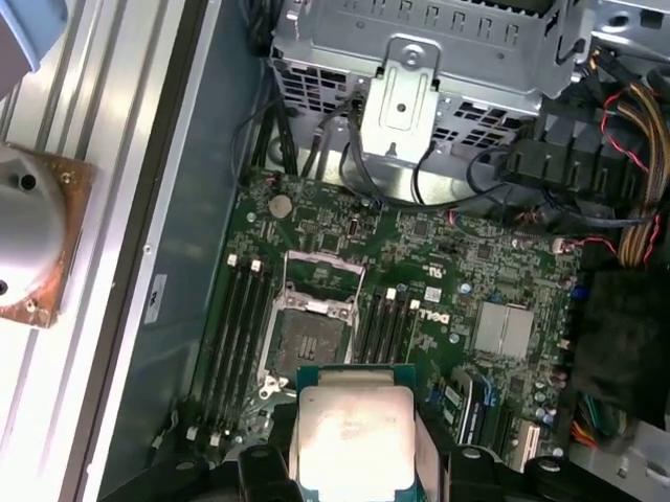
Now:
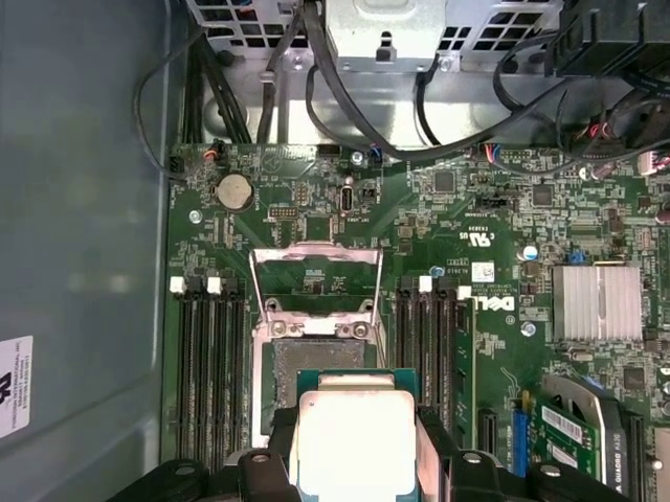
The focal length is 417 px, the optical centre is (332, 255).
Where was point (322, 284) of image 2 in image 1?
[325, 280]
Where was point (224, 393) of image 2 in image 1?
[246, 336]
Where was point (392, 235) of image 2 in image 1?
[377, 257]
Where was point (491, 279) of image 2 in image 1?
[437, 300]
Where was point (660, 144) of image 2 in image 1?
[570, 236]
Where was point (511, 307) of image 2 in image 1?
[446, 322]
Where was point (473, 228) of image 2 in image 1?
[433, 264]
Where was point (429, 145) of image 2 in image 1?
[417, 202]
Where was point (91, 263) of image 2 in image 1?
[194, 238]
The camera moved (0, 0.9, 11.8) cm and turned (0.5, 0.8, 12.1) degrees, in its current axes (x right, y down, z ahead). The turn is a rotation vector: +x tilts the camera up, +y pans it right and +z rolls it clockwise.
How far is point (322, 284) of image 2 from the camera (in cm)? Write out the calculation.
Match in image 1: (325, 280)
Lens distortion: small
Corrected for the turn = (325, 280) rotated by (-0.5, -0.8, -12.1) degrees = (325, 285)
Disparity in x = 325 - 322 = 3 px, too small to triangulate
Depth by eye ≈ 24.1 cm
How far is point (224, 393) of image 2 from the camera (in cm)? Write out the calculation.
Match in image 1: (246, 336)
Lens distortion: small
Corrected for the turn = (246, 336) rotated by (-0.5, -0.8, -12.1) degrees = (259, 357)
Disparity in y = 357 - 393 = -36 px
Pixels from centre = 357 - 255 = 102 px
Depth = (focal length × move down - pixels from centre × move ahead) / disparity = (417 × 0.9 - 102 × 11.8) / (-36) = (375.3 - 1203.6) / (-36) = -828.3 / (-36) = 23.0 cm
